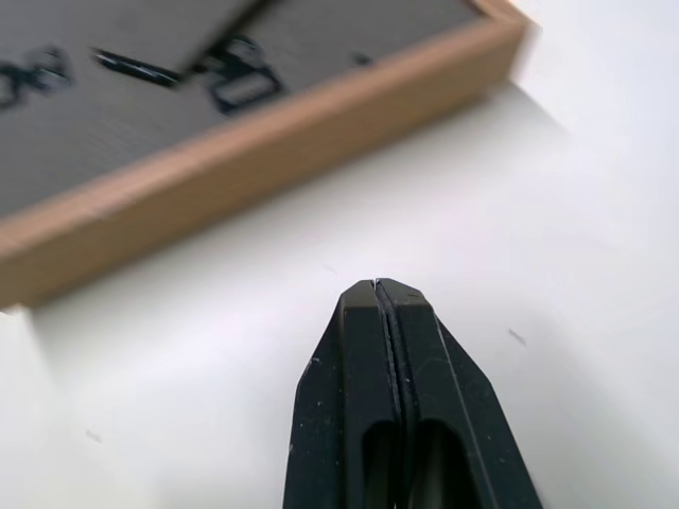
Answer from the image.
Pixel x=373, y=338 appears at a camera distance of 6.8 centimetres.
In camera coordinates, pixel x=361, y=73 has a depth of 11.6 centimetres.
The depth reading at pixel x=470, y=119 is 13.6 centimetres.
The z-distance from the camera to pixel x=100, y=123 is 11.9 centimetres.
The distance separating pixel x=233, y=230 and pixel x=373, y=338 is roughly 7.0 centimetres.
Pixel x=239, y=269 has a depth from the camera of 11.8 centimetres.
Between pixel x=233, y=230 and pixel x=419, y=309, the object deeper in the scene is pixel x=233, y=230.
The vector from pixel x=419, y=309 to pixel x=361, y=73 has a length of 7.5 centimetres.
